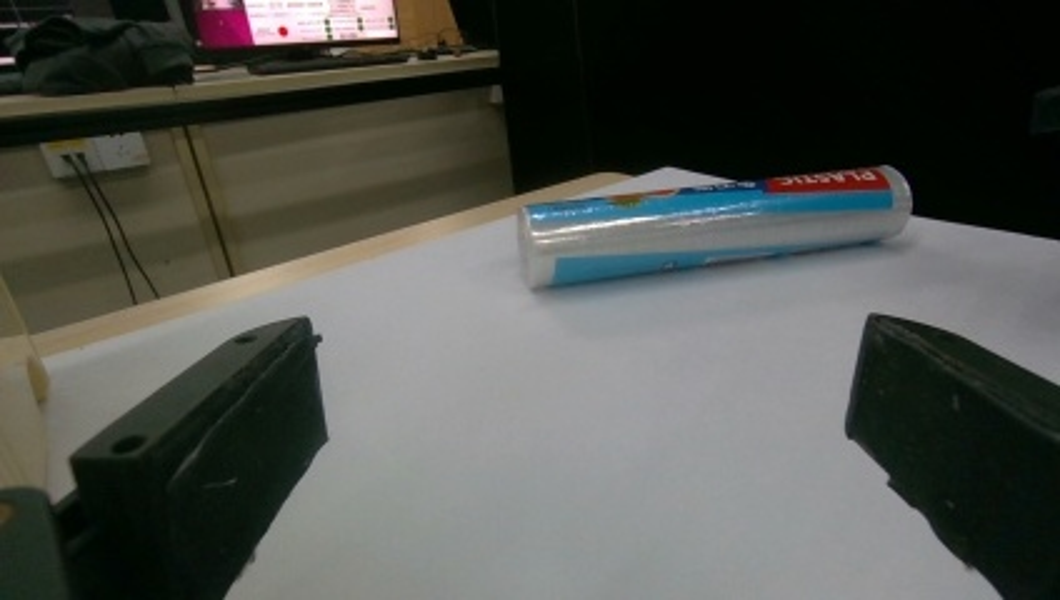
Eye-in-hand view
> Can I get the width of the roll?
55 mm
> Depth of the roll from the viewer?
384 mm
